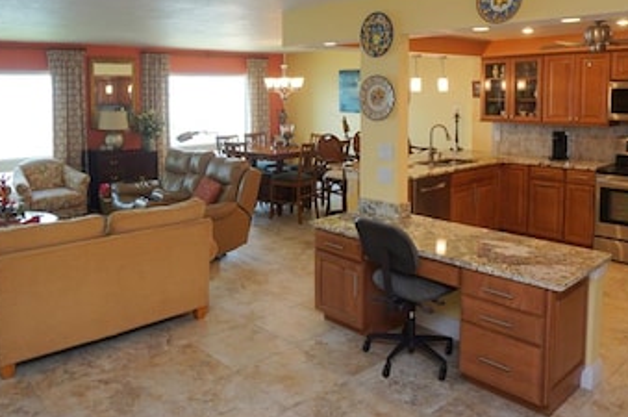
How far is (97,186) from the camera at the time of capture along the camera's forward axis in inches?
324

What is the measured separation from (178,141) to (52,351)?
638 centimetres

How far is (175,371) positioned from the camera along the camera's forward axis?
12.0 feet

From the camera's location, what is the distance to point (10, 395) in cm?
333

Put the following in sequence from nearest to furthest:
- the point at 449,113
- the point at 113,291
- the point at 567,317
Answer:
1. the point at 567,317
2. the point at 113,291
3. the point at 449,113

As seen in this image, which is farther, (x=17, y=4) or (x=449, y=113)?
(x=449, y=113)

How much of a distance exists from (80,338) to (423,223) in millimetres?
2576

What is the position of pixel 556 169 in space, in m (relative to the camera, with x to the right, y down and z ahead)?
(2.63, -0.46, 6.24)

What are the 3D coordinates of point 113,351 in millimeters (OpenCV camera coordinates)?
(-1428, 989, 3920)

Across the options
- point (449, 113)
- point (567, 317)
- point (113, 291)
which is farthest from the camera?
point (449, 113)

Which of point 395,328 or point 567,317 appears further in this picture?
point 395,328

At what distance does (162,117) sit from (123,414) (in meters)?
6.67

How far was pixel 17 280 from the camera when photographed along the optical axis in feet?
11.3

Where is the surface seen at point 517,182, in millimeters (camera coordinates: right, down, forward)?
(2316, -337, 6537)

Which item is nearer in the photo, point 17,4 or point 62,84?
point 17,4

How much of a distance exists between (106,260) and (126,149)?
17.4 ft

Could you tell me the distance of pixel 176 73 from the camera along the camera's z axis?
9.43 m

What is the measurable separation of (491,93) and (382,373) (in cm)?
441

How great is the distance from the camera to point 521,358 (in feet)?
10.7

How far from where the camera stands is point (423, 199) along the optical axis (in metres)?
5.57

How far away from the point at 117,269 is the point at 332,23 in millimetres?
2569

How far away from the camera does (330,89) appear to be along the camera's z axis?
412 inches

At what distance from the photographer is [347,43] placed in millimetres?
4518
